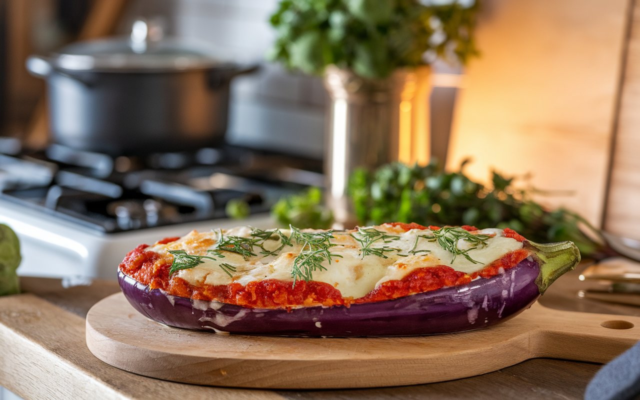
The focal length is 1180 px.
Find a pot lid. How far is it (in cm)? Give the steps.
Pixel: (137, 53)
Opposite edges: (54, 57), (228, 63)
Size in the image = √((228 - 54)² + (63 - 57)²) = 174 px
True size ≈ 19.6 cm
Depth = focal length × true size / size in the image = 1180 × 19.6 / 174 = 132.9 cm
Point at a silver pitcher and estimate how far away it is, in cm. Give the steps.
Pixel: (373, 126)
Opposite edges: (328, 196), (424, 66)
Size in the image = √((424 - 328)² + (196 - 66)²) = 162 px
True size ≈ 16.3 cm
Depth = focal length × true size / size in the image = 1180 × 16.3 / 162 = 118.7 cm
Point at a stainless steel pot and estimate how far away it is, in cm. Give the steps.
Pixel: (136, 93)
Opposite edges: (48, 91), (228, 95)
Size in the image = √((228 - 48)² + (95 - 91)²) = 180 px
True size ≈ 19.8 cm
Depth = focal length × true size / size in the image = 1180 × 19.8 / 180 = 129.8 cm
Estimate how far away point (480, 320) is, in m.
0.758
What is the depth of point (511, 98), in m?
1.170
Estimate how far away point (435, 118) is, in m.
1.266
